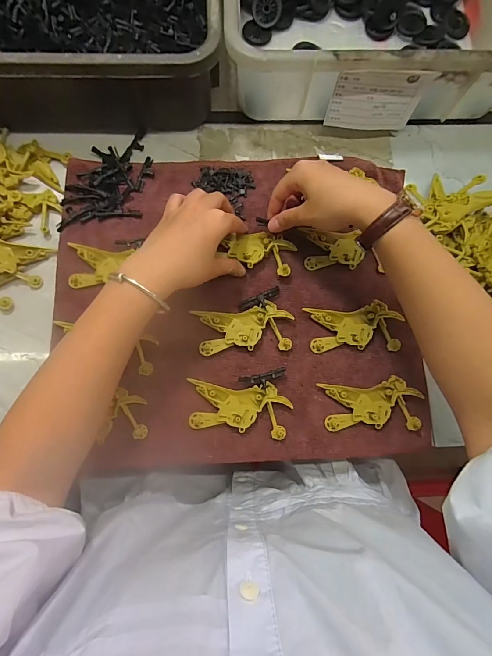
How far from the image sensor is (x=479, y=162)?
451 mm

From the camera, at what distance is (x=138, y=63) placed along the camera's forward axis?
0.325 m

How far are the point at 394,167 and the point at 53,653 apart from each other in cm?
53.5

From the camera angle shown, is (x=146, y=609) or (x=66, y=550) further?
(x=66, y=550)

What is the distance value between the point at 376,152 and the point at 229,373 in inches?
13.11

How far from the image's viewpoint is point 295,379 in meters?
0.365

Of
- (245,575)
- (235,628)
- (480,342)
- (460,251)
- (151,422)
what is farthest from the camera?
(460,251)

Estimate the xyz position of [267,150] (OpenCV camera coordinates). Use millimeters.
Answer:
(26, -220, 426)

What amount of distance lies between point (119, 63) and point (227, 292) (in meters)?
0.238

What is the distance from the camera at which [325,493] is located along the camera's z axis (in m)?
0.331

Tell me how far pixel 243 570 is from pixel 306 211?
289 mm

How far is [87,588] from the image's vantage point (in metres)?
0.225

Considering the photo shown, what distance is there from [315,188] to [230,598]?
308 mm

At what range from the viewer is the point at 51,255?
380 millimetres

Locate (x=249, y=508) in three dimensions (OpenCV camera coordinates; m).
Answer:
(0.004, 0.178, 0.337)

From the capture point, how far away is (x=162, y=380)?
354 mm

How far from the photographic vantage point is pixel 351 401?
1.173 ft

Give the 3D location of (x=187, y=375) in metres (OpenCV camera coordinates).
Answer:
(-0.061, 0.049, 0.357)

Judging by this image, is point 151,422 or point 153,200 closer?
point 151,422

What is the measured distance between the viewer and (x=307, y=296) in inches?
15.15

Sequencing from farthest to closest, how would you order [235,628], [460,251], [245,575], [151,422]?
[460,251]
[151,422]
[245,575]
[235,628]

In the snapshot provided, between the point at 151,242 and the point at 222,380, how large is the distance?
155 millimetres
